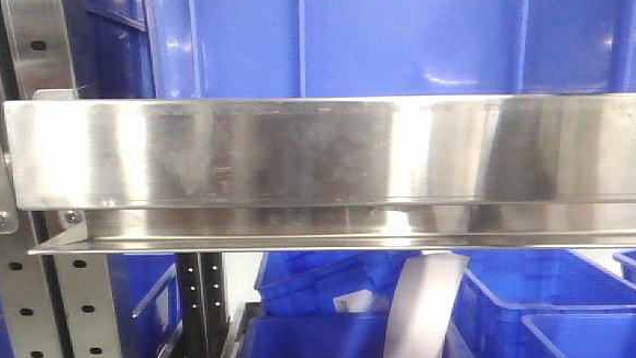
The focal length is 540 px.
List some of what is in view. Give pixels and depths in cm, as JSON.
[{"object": "steel perforated upright post", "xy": [97, 335], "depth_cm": 55.3}, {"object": "blue bin", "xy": [495, 288], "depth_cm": 142.9}, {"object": "blue bin", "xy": [301, 281], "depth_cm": 100.1}, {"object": "blue bin behind post", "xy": [151, 315], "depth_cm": 111.1}]
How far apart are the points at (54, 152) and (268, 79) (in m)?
0.145
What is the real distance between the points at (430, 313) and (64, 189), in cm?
69.1
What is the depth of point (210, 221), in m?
0.389
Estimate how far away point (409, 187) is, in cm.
35.0
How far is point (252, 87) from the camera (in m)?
0.350
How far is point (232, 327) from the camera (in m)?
1.319
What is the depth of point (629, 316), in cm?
99.2
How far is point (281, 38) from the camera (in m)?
0.344
